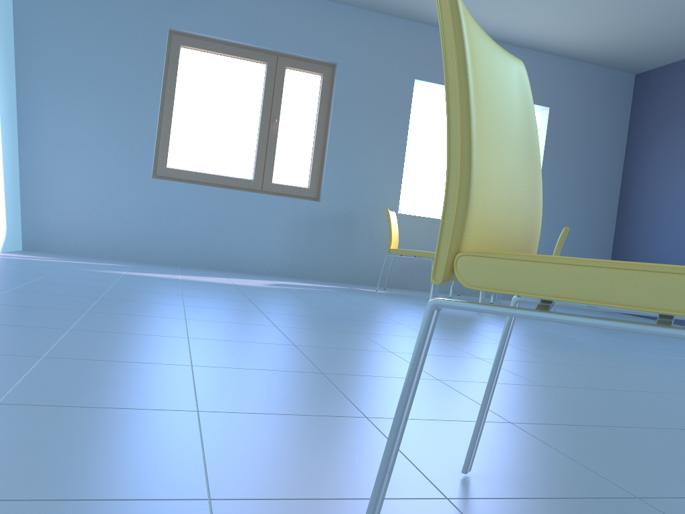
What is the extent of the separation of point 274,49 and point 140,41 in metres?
1.11

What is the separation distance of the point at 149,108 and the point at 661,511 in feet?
15.8

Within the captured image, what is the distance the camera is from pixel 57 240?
189 inches

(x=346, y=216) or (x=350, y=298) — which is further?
(x=346, y=216)

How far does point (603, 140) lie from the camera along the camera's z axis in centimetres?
618

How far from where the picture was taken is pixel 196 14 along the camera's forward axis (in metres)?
5.00

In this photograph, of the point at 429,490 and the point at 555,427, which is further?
the point at 555,427

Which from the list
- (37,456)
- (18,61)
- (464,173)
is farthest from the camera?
(18,61)

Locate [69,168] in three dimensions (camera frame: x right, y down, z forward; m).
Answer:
(-2.21, -0.72, 4.80)

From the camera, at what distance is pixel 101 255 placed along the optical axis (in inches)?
193

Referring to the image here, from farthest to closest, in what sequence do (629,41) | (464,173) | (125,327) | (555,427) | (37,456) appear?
(629,41) → (125,327) → (555,427) → (37,456) → (464,173)

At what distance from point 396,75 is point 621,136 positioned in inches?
101

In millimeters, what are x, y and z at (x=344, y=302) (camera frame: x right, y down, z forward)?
(15, 283, 3718)

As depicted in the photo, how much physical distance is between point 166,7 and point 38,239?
7.13 feet

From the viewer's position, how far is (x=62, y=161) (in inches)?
188

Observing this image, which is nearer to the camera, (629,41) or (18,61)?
(18,61)

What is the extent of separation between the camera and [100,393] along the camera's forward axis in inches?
47.4

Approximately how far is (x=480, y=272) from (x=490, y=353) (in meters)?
1.81

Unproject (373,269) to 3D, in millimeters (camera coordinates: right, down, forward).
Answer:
(292, 116, 5561)

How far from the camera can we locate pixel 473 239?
0.72 m

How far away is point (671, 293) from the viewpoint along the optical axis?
54 cm

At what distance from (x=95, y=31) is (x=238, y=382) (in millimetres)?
4345

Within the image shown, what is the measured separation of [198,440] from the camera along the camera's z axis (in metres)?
1.01
